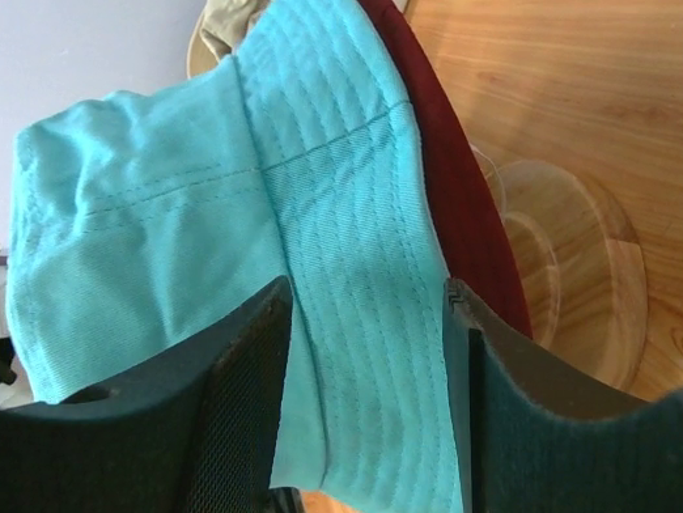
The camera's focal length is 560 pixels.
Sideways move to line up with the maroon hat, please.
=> right 26 millimetres
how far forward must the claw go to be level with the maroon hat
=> about 27 millimetres
